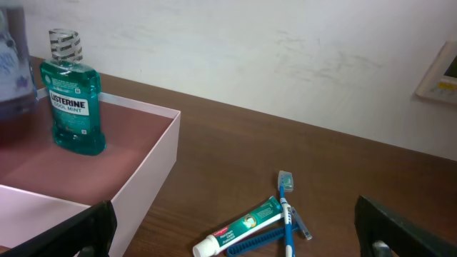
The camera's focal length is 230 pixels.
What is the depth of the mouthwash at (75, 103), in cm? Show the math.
Real size ≈ 17.6 cm
Endpoints: (60, 29), (86, 154)
Size in pixels = √((86 - 60)² + (154 - 29)²) = 128 px
Depth = focal length × real size / size in pixels = 230 × 17.6 / 128 = 31.6 cm
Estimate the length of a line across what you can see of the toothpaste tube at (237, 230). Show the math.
Real size ≈ 2.0 cm
Endpoints: (232, 223), (242, 238)
Size in pixels = √((242 - 232)² + (238 - 223)²) = 18 px
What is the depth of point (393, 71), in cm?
53.5
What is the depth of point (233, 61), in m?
0.59
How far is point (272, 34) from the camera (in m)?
0.54
